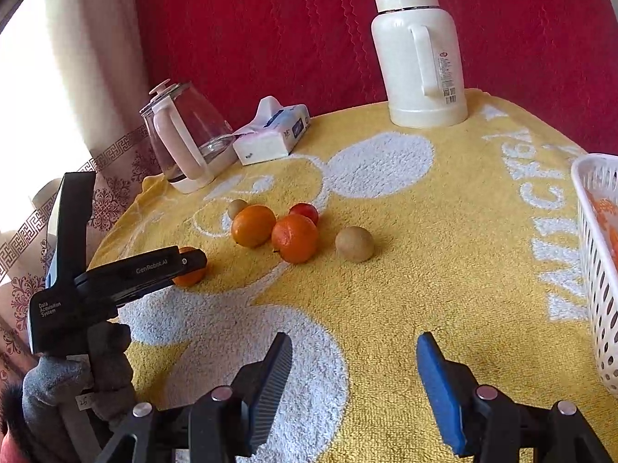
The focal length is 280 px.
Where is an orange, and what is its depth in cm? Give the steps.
Pixel: (294, 237)
Edge pixels: (280, 220), (311, 256)
Size in pixels = √((311 - 280)² + (256 - 220)²) = 48 px
Real size ≈ 3.8 cm
Distance from the camera = focal length × real size / size in pixels = 280 × 3.8 / 48 = 22.2 cm
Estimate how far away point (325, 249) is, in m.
0.236
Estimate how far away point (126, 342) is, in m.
0.147
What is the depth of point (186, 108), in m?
0.362
